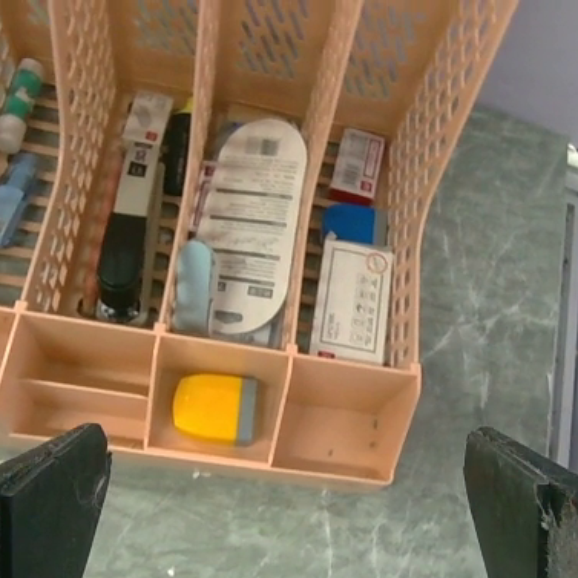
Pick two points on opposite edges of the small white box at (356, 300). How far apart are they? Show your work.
Physical size ≈ 5.3 cm
Edges: (318, 296), (387, 305)
Size in pixels = √((387 − 318)² + (305 − 296)²) = 70 px
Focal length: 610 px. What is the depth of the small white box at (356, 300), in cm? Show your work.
Depth = focal length × physical size / size in pixels = 610 × 5.3 / 70 = 46.2 cm
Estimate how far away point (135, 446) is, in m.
0.402
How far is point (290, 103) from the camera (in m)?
0.511
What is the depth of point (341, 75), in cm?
34.3
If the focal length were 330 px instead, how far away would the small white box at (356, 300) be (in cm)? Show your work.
Depth = focal length × physical size / size in pixels = 330 × 5.3 / 70 = 25.0 cm
